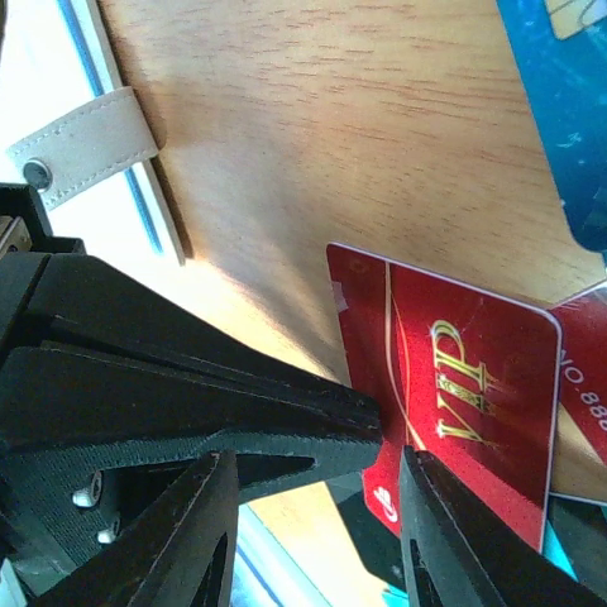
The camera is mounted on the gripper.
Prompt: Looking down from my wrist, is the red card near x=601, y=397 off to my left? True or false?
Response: False

